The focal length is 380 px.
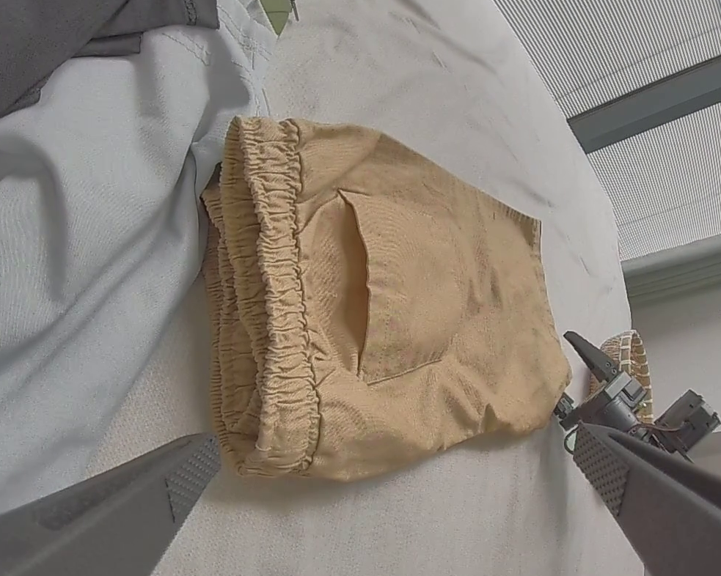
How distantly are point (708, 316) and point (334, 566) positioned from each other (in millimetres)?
2199

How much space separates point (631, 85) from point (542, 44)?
1.299ft

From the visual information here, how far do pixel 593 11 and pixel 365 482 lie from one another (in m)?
1.39

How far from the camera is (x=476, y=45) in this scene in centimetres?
57.2

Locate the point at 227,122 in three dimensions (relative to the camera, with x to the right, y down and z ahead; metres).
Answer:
(-0.069, -0.082, 0.176)

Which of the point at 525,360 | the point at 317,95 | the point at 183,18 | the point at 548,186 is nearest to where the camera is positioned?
the point at 183,18

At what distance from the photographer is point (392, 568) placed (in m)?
0.23

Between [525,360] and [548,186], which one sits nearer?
[525,360]

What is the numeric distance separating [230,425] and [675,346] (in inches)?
87.07

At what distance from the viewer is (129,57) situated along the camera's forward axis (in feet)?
0.47

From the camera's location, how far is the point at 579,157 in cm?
107.7

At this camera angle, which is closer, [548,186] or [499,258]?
[499,258]

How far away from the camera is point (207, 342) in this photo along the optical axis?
7.24 inches

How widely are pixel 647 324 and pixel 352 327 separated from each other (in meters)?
2.18

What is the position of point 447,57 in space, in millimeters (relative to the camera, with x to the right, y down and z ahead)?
(118, -317, 456)

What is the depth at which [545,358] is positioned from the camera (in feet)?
1.39

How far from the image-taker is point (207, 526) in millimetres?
161

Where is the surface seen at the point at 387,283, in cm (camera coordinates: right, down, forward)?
(1.6, -0.2, 22.5)

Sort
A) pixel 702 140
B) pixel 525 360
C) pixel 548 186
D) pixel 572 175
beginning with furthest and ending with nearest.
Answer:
pixel 702 140, pixel 572 175, pixel 548 186, pixel 525 360

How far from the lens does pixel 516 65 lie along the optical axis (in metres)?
0.79

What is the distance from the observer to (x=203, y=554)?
155 millimetres

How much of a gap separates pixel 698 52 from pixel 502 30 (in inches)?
32.70

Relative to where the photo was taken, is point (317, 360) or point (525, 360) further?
point (525, 360)
